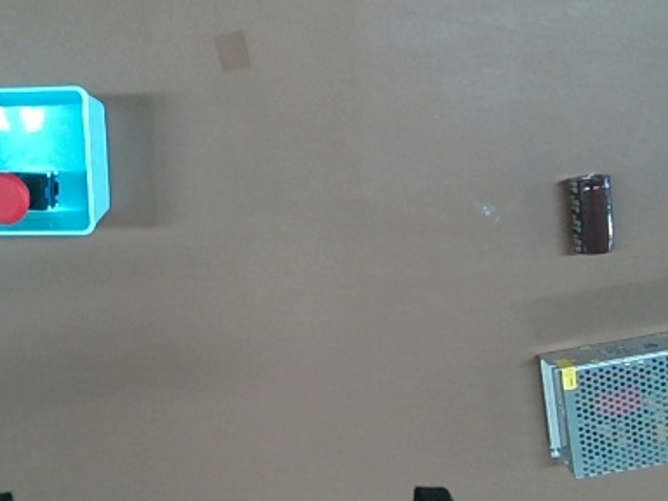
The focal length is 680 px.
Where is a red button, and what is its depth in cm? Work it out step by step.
Position in the image: (2, 195)
Endpoints: (3, 173), (3, 223)
Apparent size = 223 - 173 = 50 px
Real size ≈ 3.7 cm
Depth = focal length × real size / apparent size = 680 × 3.7 / 50 = 50.3 cm
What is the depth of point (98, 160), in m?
0.52
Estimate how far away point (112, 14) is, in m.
0.54
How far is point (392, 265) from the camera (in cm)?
56.7
